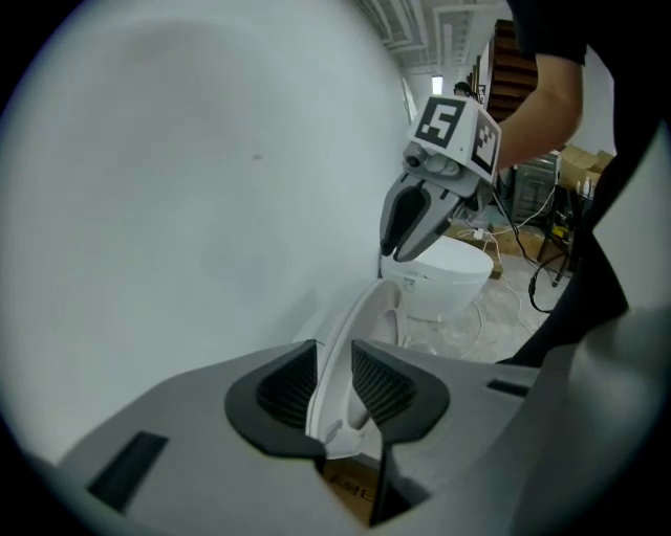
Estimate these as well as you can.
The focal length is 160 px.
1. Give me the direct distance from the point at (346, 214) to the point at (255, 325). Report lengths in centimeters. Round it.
About 47 centimeters.
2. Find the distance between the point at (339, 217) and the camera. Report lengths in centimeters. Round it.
About 53 centimeters.
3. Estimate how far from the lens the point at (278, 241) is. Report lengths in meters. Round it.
About 0.35 meters.
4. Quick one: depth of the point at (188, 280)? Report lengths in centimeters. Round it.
About 20 centimeters.
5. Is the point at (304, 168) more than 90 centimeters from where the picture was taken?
No.
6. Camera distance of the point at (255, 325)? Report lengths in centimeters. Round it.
About 32 centimeters.
